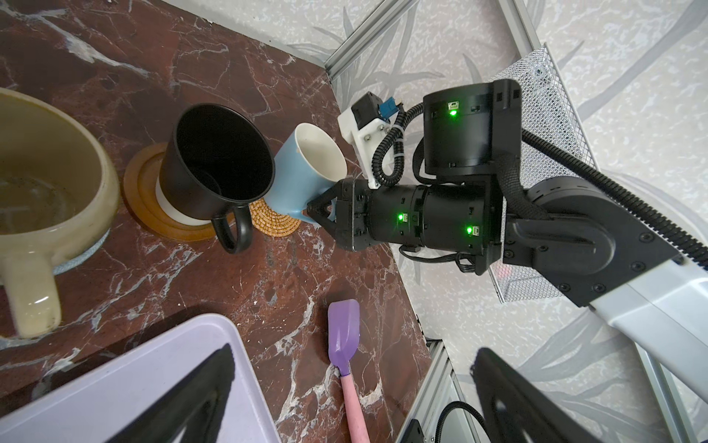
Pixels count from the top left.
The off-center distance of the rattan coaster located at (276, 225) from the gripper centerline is 10.8 centimeters left.
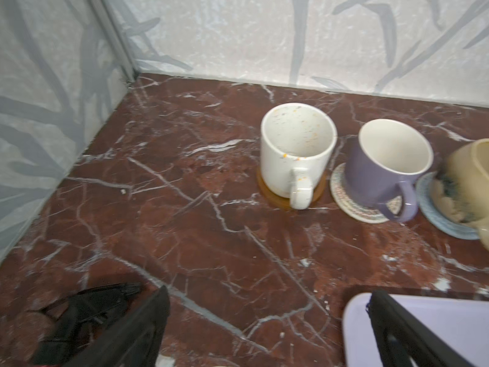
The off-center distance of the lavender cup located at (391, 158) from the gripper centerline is 18.2 centimeters right.
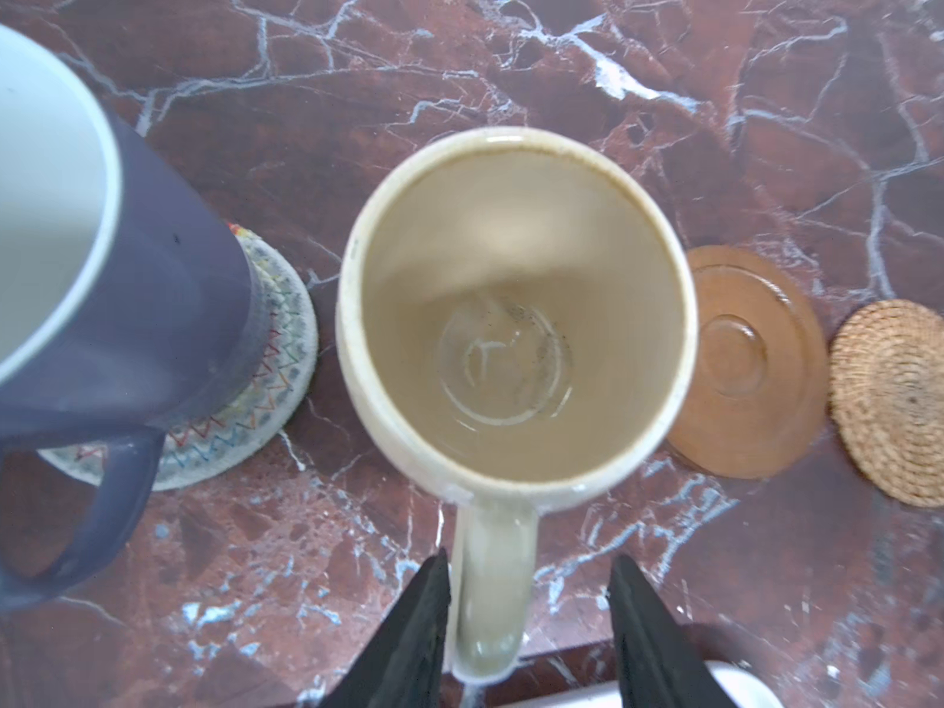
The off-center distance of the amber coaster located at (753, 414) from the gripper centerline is 11.2 centimeters right.
